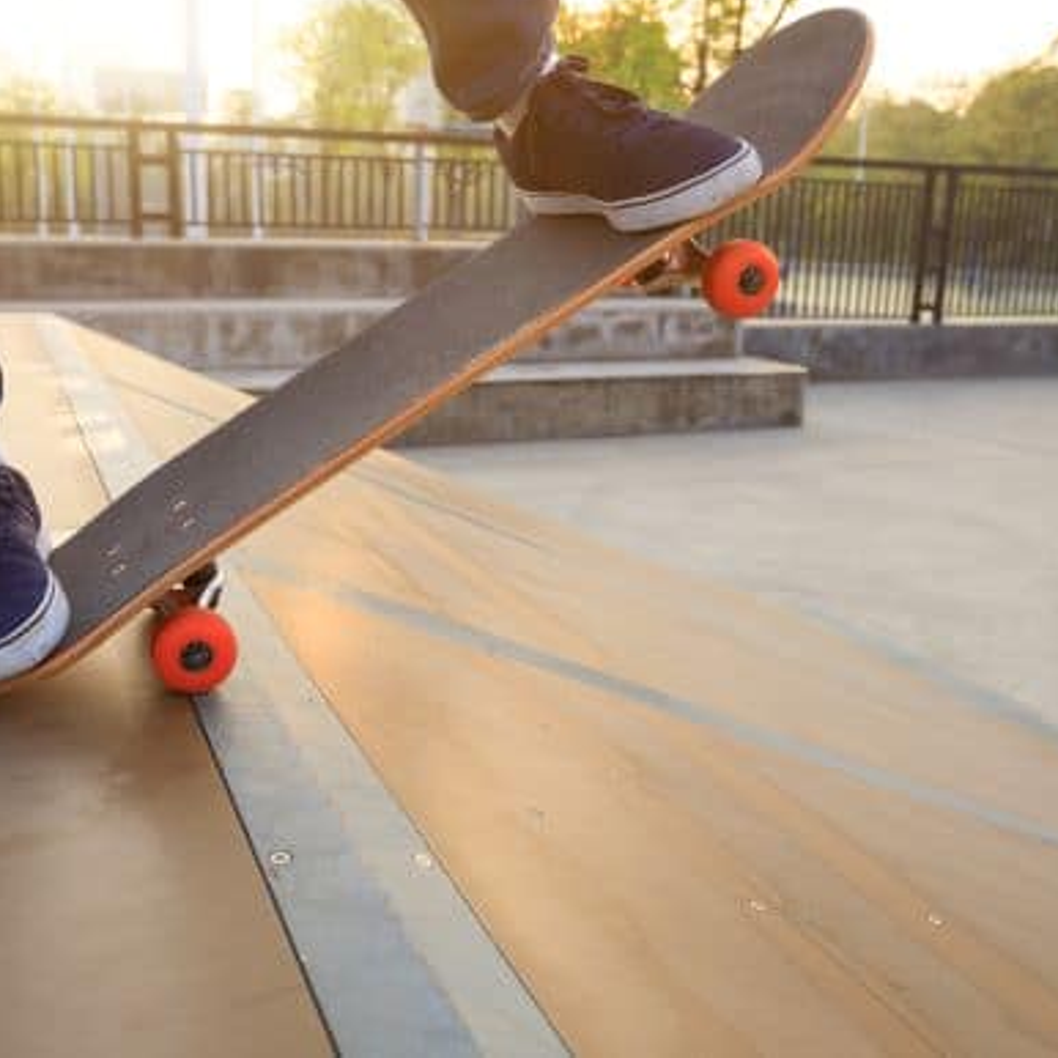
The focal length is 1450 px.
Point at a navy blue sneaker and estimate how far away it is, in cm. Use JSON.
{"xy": [618, 154], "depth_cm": 99.7}
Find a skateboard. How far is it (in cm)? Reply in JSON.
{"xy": [407, 379], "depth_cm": 94.6}
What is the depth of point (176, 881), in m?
0.685
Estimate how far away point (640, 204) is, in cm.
98.0
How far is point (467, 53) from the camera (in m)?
1.029
